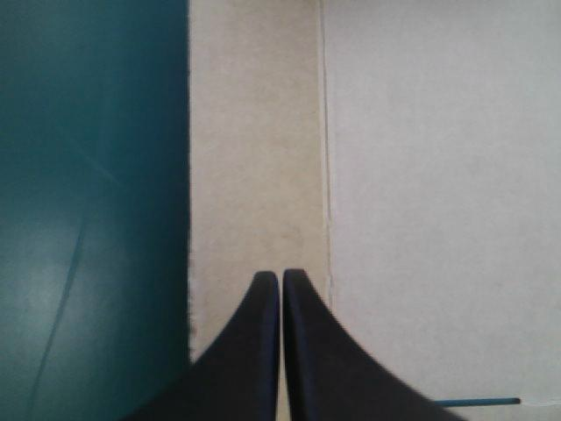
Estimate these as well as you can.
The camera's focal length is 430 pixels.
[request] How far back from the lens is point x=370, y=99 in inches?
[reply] 11.1
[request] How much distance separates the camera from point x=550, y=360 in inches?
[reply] 10.8
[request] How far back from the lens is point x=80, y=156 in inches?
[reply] 10.2
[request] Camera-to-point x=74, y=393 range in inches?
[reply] 9.6
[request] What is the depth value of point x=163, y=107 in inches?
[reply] 10.6
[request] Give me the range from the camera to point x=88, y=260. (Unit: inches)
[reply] 10.0
